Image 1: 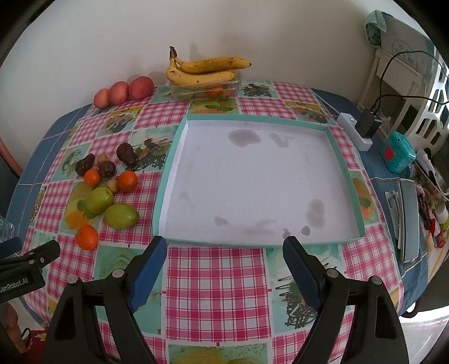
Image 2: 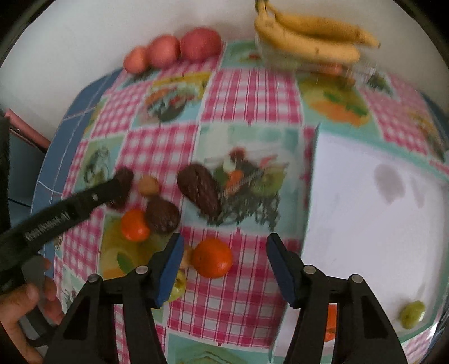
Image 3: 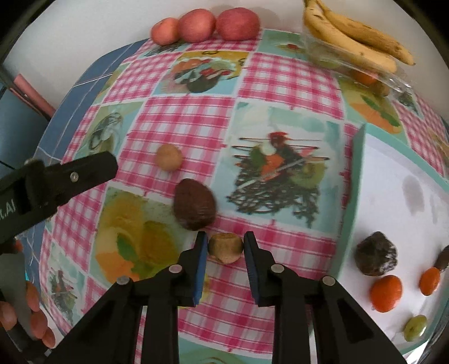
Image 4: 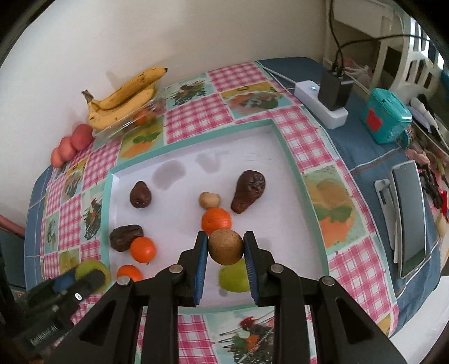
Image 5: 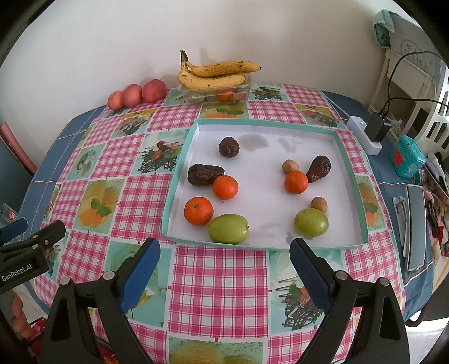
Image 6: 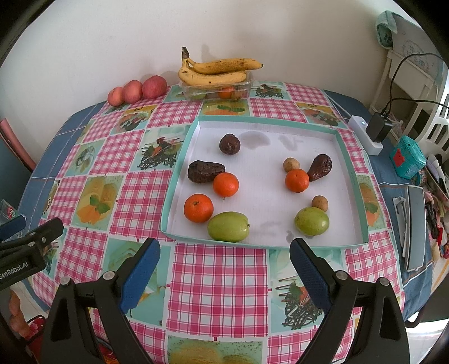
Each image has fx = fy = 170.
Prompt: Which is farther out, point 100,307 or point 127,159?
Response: point 127,159

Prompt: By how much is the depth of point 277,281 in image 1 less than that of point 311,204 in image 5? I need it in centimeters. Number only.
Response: 4.6

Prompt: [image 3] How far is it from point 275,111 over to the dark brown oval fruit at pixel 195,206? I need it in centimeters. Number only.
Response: 12.5

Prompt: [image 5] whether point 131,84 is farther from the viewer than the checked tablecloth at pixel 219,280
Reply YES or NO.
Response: YES

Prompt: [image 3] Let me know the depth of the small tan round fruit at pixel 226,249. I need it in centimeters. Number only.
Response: 11.1

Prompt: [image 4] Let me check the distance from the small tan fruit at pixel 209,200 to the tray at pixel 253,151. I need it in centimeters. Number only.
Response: 9.9

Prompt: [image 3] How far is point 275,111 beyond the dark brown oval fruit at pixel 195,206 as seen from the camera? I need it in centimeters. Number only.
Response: 3.4

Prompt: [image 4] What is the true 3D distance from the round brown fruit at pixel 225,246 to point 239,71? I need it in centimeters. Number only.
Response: 41.9

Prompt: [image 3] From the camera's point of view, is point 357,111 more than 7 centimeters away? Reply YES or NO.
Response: YES

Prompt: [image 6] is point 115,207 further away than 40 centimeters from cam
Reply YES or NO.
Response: NO

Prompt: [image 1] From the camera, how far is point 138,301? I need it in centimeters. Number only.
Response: 6.0

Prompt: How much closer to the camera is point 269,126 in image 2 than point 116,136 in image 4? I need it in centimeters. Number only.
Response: 14.8

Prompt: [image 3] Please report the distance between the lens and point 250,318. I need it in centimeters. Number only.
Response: 11.6

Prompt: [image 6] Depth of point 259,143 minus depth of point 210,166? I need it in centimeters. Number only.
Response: 5.2

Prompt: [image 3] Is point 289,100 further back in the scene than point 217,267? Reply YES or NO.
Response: YES

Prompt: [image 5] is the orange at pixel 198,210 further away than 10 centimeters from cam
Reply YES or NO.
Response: YES

